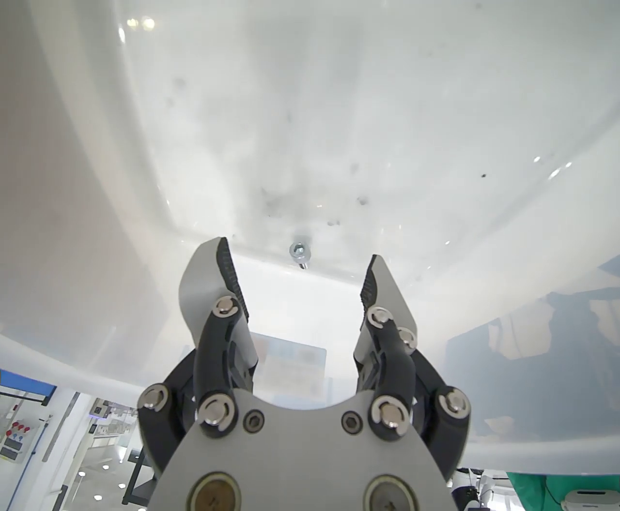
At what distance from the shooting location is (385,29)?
65 millimetres

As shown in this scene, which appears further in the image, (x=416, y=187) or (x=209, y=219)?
(x=209, y=219)

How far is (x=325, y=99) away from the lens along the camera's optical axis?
0.271 ft

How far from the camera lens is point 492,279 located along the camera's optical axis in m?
0.141

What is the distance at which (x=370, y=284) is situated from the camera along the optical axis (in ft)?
0.373

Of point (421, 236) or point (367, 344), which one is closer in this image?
point (367, 344)

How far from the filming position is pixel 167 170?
0.119 m

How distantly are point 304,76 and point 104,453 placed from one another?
526.7 centimetres

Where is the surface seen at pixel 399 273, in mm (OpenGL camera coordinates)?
(64, -8, -152)

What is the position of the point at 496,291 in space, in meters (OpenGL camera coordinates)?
(0.129, -0.019, -0.148)

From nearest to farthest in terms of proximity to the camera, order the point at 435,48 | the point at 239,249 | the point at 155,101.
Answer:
1. the point at 435,48
2. the point at 155,101
3. the point at 239,249

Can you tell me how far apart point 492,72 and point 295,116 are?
67 millimetres

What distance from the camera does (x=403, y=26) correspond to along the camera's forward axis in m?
0.064

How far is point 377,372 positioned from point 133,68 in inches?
5.66

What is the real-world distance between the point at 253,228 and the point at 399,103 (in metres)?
0.096

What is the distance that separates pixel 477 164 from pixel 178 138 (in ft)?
0.426

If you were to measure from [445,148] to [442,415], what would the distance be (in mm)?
95

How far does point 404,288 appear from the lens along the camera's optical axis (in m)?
0.164

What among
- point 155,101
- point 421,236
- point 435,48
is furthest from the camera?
point 421,236

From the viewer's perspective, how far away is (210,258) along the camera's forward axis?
10.8cm

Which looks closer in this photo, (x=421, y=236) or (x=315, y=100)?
(x=315, y=100)

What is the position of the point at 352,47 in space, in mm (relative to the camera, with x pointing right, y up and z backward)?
(16, 68, -70)

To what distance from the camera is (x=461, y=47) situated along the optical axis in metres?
0.064
